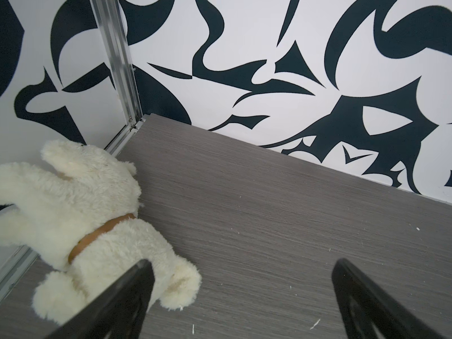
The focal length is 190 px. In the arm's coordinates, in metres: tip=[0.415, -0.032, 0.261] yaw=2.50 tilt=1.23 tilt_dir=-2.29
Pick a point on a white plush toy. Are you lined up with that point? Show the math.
White plush toy: at (81, 211)
Where the gripper would land if lowered straight down: (201, 324)
Gap right in the picture ≈ -0.164 m
Gap up in the picture ≈ 0.087 m
Picture right, in the arm's axes = (cos(yaw), sin(yaw)) = (cos(2.50), sin(2.50)) = (-0.801, 0.598)
Picture up, in the arm's axes = (-sin(yaw), cos(yaw)) = (-0.598, -0.801)
Move = gap right * picture right + gap up * picture up = -0.164 * (-0.801, 0.598) + 0.087 * (-0.598, -0.801) = (0.079, -0.168) m
New position = tip + move = (0.415, -0.032) + (0.079, -0.168) = (0.494, -0.200) m
Length of the move = sqrt(0.079^2 + (-0.168)^2) = 0.186 m
Lined up (within 0.02 m)? 0.186 >= 0.02, so no
